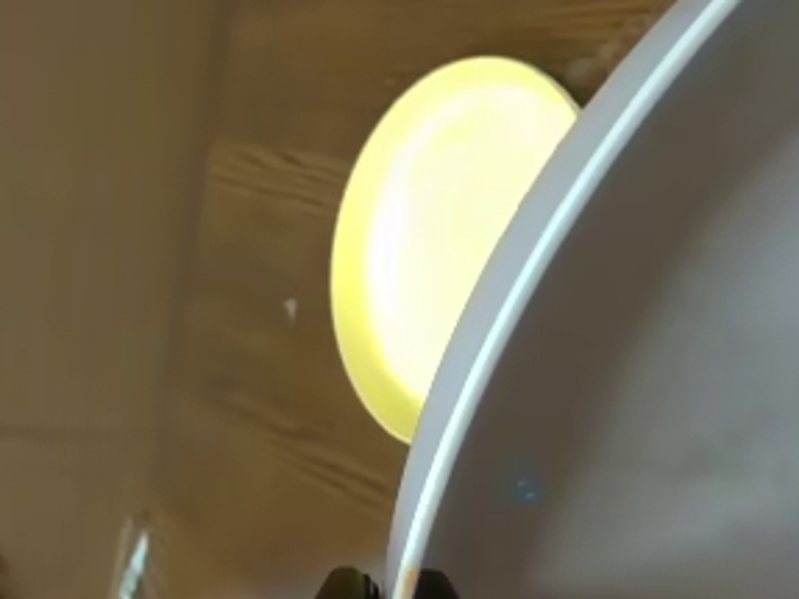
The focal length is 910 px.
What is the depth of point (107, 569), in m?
0.70
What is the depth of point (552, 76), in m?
0.42
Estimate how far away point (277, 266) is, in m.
0.59
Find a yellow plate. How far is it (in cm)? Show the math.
Position in the image: (460, 143)
Endpoints: (347, 368), (507, 58)
Size in pixels = √((507 - 347)² + (368 - 58)²) = 349 px
Actual size ≈ 18.1 cm
Depth = focal length × actual size / size in pixels = 910 × 18.1 / 349 = 47.2 cm
